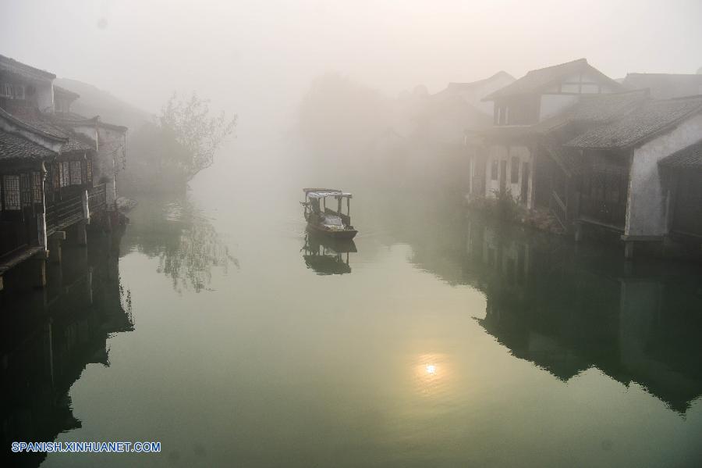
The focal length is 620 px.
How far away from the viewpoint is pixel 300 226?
33.1 m

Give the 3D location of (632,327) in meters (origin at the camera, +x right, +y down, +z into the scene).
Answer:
(7.13, 2.37, 15.81)

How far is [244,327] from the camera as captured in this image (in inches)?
599

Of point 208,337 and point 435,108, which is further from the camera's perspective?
point 435,108

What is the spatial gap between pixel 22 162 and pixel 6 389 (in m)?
6.77

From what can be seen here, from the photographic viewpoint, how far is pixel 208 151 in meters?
52.8

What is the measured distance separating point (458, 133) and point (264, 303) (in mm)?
38911

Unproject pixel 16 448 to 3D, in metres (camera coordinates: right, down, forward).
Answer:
(-5.02, 3.22, 9.38)

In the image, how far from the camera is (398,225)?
109 feet

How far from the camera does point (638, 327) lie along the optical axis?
1580 cm

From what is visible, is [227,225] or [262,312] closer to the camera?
[262,312]

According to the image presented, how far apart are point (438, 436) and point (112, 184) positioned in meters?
25.3

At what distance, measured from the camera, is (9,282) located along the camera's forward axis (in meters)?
18.3

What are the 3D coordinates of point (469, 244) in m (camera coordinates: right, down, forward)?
(5.10, 0.47, 26.97)

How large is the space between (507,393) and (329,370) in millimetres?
3474

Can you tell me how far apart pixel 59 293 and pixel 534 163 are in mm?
22360

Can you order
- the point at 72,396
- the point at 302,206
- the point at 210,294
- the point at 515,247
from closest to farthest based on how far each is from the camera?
1. the point at 72,396
2. the point at 210,294
3. the point at 515,247
4. the point at 302,206

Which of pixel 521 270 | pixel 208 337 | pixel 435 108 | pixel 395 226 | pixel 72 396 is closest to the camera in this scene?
pixel 72 396

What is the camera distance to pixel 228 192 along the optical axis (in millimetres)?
51375

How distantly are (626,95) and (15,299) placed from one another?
26.9 metres

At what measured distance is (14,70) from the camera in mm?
25859

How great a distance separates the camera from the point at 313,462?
903cm

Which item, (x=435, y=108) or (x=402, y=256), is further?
(x=435, y=108)
